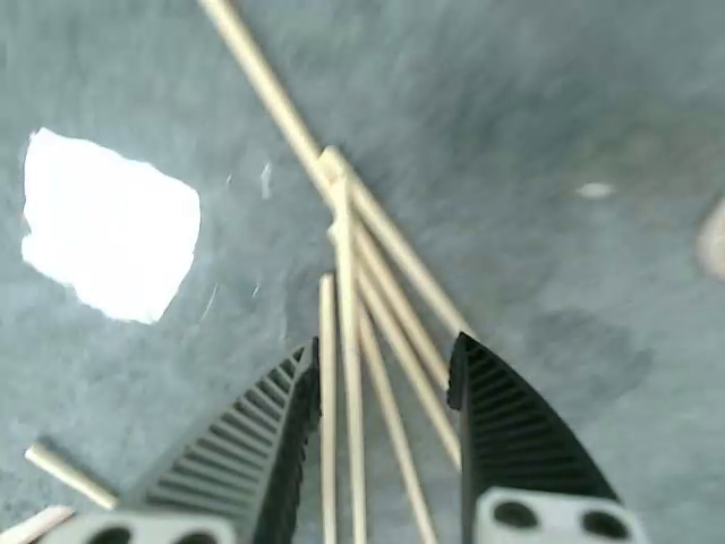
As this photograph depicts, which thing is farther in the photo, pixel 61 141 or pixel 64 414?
pixel 64 414

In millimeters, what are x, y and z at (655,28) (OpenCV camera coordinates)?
(106, -88, 184)

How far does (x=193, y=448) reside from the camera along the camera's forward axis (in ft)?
0.298

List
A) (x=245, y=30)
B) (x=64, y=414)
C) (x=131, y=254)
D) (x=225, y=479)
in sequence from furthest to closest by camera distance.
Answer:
(x=64, y=414)
(x=131, y=254)
(x=245, y=30)
(x=225, y=479)

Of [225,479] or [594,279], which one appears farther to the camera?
[594,279]

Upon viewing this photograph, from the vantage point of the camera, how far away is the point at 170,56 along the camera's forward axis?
17.5 cm

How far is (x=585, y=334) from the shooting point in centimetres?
22.7

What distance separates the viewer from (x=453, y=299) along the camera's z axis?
0.216 meters

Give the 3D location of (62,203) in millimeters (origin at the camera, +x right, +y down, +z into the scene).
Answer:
(-110, -26, 191)

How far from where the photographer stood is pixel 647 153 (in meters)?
0.199

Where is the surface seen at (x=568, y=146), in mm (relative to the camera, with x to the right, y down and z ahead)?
(79, -48, 196)

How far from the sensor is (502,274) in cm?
21.3

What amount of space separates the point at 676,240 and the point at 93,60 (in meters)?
0.233

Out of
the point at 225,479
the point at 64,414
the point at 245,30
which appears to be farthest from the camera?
the point at 64,414

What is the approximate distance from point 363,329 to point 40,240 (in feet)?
0.424

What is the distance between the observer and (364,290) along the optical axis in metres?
0.207

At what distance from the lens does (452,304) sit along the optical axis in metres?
0.217

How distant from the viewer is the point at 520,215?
0.671 ft

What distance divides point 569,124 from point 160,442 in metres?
0.219

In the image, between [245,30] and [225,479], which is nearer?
[225,479]

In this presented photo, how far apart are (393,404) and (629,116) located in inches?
5.95

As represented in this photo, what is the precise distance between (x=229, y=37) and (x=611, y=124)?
0.469ft

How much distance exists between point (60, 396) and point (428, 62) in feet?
0.666
